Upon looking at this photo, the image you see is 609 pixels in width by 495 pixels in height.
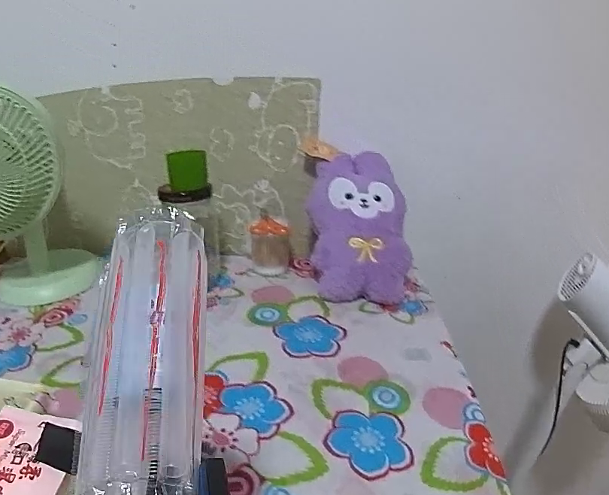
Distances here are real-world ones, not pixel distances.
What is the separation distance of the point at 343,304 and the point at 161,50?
1.480 ft

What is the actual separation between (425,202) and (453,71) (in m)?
0.217

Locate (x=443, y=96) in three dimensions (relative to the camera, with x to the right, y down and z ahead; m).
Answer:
(0.222, -0.237, 0.670)

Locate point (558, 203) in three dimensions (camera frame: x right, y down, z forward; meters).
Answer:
(0.448, -0.101, 0.726)

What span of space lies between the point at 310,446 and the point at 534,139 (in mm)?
612

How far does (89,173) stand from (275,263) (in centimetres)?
33.7

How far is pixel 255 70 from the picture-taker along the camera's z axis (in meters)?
0.653

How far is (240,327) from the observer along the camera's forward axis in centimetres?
53.6

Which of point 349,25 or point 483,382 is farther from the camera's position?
point 483,382

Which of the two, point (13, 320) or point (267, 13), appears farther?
point (267, 13)

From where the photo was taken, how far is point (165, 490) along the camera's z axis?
3.61 inches

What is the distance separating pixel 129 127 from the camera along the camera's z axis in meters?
0.674

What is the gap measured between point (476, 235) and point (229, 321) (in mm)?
447

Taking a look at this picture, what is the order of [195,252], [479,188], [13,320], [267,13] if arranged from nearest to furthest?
1. [195,252]
2. [13,320]
3. [267,13]
4. [479,188]

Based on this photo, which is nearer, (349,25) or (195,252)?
(195,252)

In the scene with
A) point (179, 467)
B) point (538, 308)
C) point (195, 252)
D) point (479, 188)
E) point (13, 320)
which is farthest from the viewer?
point (538, 308)

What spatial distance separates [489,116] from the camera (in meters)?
0.679

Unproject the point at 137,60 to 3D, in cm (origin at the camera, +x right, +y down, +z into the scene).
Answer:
(-23.0, -29.6, 63.6)

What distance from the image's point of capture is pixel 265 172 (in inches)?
27.95

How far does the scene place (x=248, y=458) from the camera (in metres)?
0.346

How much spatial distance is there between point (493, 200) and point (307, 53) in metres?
0.365

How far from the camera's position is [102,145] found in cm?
68.0

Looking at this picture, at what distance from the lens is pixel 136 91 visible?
65.4 cm
